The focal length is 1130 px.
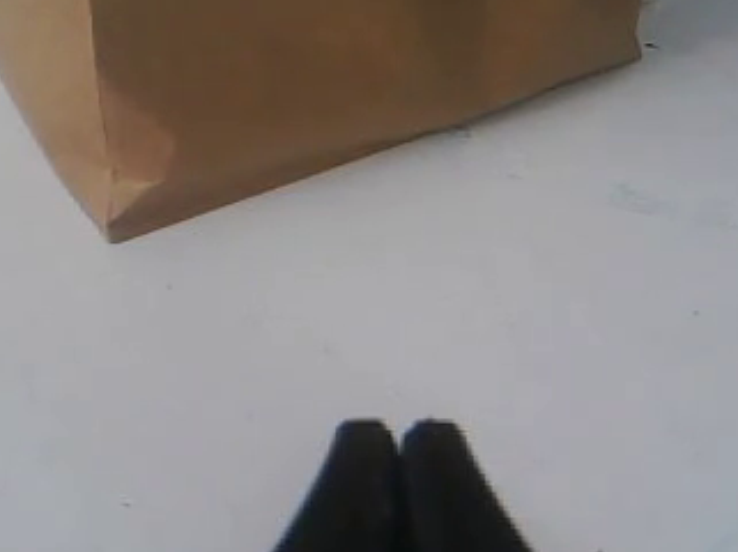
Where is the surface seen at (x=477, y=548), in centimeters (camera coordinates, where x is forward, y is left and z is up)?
(9.0, -0.8, -2.1)

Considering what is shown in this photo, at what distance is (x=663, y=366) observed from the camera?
1.026ft

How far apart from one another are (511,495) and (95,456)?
3.89 inches

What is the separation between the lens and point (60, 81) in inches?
11.79

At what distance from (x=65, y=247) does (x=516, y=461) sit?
0.438 feet

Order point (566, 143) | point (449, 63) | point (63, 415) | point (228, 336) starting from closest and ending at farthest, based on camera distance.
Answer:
point (63, 415) → point (228, 336) → point (449, 63) → point (566, 143)

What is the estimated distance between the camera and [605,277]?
33.5 cm

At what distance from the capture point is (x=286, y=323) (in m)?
0.30

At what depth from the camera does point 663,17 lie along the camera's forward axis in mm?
443

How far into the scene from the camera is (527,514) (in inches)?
10.82

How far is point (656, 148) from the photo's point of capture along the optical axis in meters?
0.38

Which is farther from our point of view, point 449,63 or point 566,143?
point 566,143

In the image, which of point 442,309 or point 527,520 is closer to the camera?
point 527,520

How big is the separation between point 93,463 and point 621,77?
0.24m

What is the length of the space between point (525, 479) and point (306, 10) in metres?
0.13

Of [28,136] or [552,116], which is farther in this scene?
[552,116]

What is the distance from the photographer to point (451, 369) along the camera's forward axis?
0.30 m

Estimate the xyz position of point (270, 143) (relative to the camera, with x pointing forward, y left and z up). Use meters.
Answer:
(0.310, 0.027, 0.036)

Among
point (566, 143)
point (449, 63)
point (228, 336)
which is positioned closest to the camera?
point (228, 336)

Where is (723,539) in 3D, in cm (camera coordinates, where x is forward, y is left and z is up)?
(27.7, -8.5, -6.3)

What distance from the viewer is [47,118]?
1.039 ft

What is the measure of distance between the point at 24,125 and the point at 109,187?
5.9 centimetres

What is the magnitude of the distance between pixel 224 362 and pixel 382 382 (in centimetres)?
4.1
